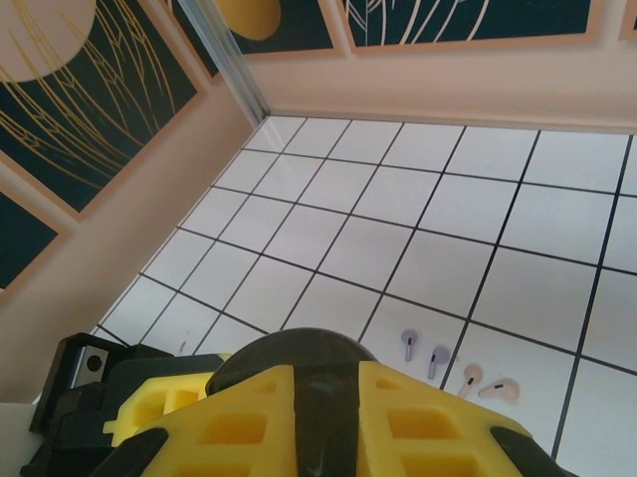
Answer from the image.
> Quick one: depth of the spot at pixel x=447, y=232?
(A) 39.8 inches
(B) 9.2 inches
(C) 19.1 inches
C
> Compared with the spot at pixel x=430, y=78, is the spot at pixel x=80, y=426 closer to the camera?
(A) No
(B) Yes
B
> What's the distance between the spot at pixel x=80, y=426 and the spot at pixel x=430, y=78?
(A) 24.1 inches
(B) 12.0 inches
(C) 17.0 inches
A
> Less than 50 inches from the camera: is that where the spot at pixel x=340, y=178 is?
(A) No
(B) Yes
B
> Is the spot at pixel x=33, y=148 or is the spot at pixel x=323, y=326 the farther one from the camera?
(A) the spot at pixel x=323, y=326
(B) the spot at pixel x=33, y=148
B
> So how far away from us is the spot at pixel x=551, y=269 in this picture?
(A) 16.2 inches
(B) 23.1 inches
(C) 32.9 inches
A
